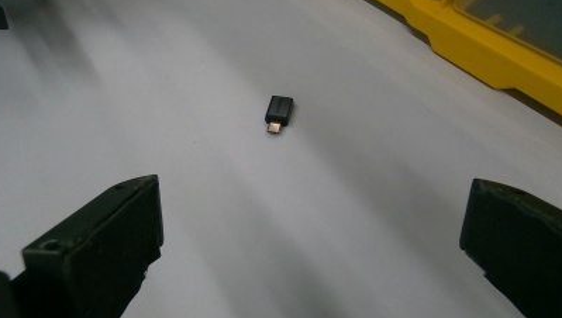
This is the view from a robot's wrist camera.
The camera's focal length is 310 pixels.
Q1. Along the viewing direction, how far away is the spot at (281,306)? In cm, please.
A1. 14.3

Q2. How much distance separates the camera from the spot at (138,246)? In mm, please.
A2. 74

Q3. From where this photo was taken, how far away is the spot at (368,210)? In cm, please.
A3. 16.4

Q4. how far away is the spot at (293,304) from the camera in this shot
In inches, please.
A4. 5.6

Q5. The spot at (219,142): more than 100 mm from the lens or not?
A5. yes

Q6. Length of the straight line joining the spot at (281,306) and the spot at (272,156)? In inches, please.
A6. 3.2

